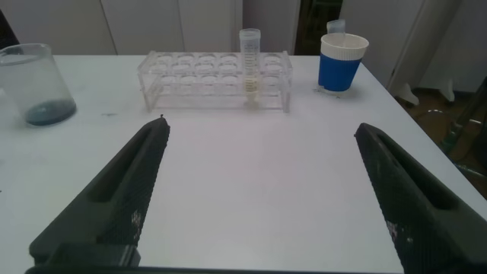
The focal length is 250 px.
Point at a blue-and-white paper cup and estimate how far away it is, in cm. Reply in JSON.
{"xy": [332, 82], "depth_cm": 44.2}
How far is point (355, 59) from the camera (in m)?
0.407
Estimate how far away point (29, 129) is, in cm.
38.4
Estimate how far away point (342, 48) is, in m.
0.394
